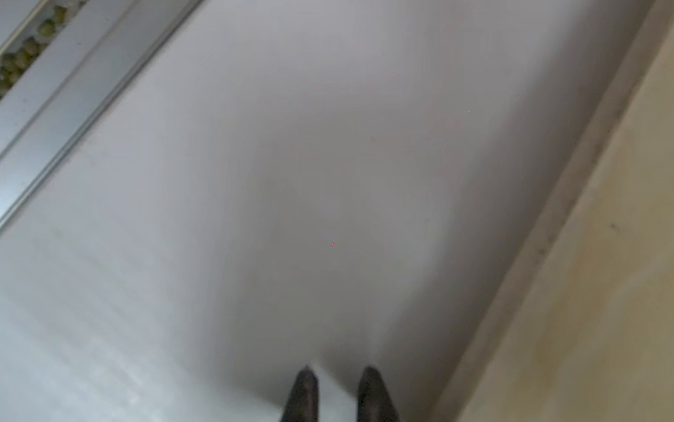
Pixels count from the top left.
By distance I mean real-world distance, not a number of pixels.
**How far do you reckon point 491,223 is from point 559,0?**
4.8 centimeters

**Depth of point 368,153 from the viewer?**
9.4 centimeters

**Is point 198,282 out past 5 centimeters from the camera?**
Yes

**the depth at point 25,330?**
9.4 centimeters

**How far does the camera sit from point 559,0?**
9.0 centimeters

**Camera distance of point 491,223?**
9.9 centimeters

